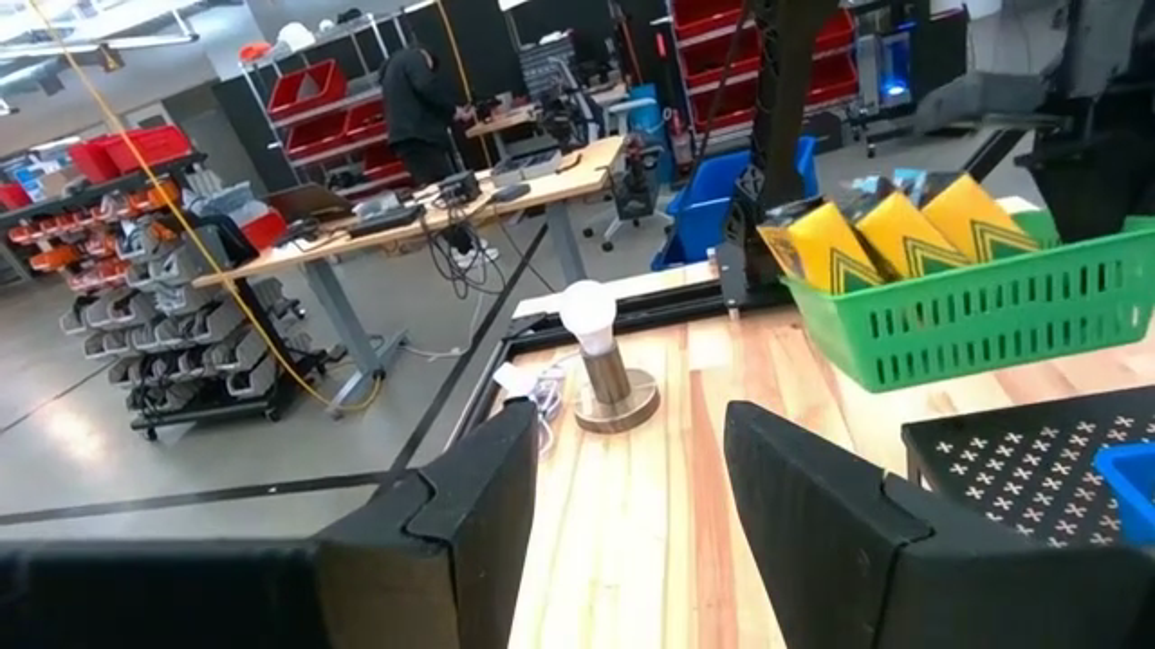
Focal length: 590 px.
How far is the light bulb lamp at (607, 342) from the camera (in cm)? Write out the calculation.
Real span ≈ 15.8 cm
Opposite edges: (599, 284), (621, 432)
Apparent span = √((621 − 599)² + (432 − 284)²) = 150 px
Distance = focal length × real span / apparent span = 590 × 15.8 / 150 = 62.1 cm
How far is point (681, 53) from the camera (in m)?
3.583
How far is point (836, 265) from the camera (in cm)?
31.1
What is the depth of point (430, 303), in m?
3.672
